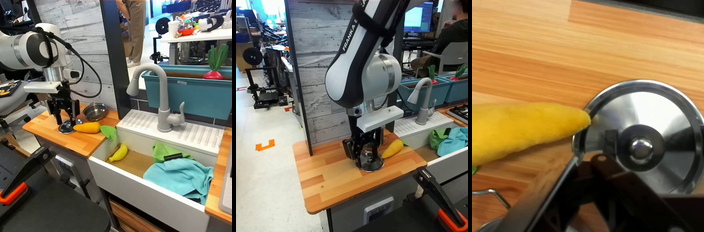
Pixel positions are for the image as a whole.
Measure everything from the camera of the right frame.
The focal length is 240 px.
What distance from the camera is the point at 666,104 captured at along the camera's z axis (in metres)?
0.168

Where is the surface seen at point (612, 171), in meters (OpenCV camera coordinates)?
(0.011, 0.025, 0.108)

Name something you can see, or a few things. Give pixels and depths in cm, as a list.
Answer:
- yellow plush carrot (500,134): 15.5 cm
- lid (641,141): 17.1 cm

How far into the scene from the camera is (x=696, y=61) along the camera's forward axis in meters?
0.165

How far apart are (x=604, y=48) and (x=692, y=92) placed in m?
0.073

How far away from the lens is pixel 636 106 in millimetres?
171

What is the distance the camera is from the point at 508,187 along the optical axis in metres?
0.190

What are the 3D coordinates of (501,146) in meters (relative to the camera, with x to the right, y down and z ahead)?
(-0.053, 0.019, 0.157)

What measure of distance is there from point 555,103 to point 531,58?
4.2 centimetres

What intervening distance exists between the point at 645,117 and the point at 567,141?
2.40 inches

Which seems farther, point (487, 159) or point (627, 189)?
point (487, 159)

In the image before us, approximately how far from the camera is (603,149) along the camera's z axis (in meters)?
0.175

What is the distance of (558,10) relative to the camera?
17.8cm

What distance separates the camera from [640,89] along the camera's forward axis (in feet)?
0.559

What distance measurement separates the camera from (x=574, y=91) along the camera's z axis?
0.180 metres

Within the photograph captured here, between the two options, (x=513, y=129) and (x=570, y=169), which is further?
(x=513, y=129)

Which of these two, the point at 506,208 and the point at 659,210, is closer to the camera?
the point at 659,210

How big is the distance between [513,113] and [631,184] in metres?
0.096
